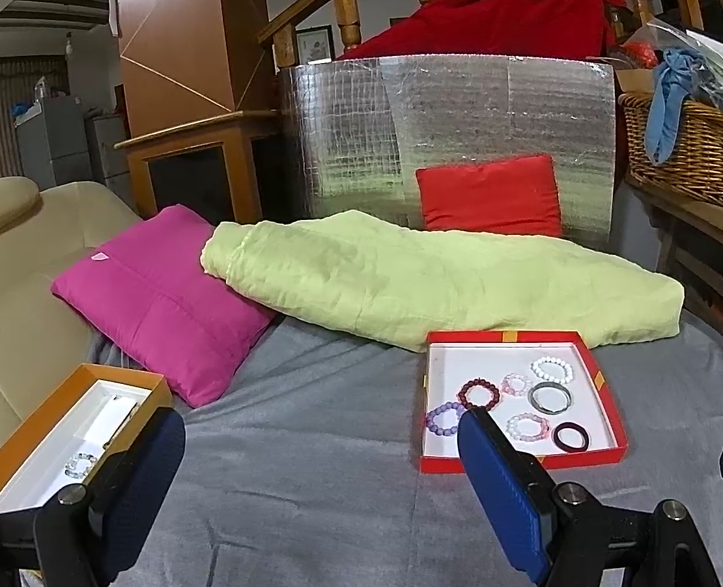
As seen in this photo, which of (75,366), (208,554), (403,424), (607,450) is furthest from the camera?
(75,366)

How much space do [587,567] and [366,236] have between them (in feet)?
2.786

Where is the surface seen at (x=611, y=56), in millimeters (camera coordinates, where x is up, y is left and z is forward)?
(605, -665, 745)

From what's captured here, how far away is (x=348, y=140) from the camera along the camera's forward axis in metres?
1.137

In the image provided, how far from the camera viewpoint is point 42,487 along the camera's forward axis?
377 mm

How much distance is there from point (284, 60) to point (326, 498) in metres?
1.219

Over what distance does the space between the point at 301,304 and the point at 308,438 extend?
9.11 inches

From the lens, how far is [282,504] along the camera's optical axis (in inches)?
15.68

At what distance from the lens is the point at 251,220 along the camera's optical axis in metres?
1.065

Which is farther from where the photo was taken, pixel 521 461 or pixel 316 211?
pixel 316 211

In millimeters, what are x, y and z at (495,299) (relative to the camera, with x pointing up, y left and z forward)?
(-9, -229, 655)

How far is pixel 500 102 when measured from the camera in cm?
100.6

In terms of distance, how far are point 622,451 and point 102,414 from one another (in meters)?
0.750

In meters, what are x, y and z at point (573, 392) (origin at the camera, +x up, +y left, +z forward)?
(-0.139, -0.312, 0.512)

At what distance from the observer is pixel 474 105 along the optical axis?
1025 millimetres

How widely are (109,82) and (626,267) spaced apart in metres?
5.727

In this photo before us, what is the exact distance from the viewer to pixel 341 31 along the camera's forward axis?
1.046 metres

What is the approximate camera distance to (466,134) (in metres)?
1.071

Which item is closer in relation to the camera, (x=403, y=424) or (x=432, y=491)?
(x=432, y=491)

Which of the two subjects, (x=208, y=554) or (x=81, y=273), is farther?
(x=81, y=273)

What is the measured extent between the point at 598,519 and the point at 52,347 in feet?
2.604

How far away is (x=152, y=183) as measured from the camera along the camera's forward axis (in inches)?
42.21

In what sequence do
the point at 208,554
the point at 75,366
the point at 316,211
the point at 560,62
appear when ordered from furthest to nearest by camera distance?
the point at 316,211, the point at 560,62, the point at 75,366, the point at 208,554
